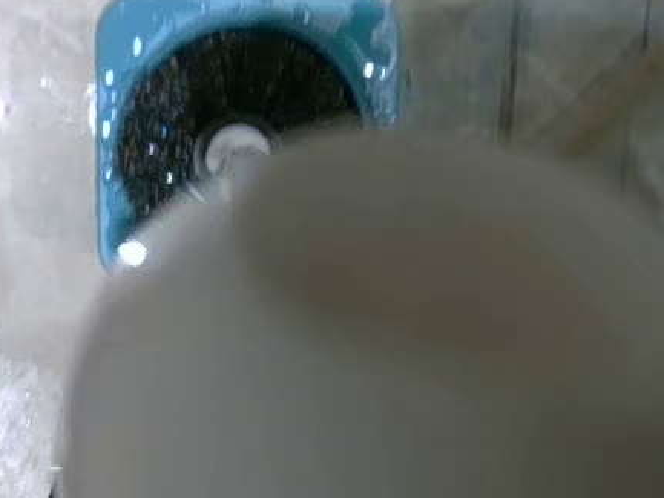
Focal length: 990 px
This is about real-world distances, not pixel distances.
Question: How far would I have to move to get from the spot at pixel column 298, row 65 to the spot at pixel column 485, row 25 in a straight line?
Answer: 21.5 cm

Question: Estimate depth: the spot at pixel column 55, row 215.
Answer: 49.9 cm

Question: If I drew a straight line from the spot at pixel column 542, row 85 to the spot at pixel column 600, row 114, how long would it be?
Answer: 3.4 cm

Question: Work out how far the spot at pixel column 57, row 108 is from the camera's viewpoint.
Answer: 49.3 cm

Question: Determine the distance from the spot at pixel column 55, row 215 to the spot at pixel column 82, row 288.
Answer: 4.1 cm

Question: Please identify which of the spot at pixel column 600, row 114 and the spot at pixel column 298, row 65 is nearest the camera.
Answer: the spot at pixel column 298, row 65

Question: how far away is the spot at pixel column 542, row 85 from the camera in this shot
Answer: 54.1 cm

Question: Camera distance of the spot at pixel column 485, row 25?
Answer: 53.2 cm

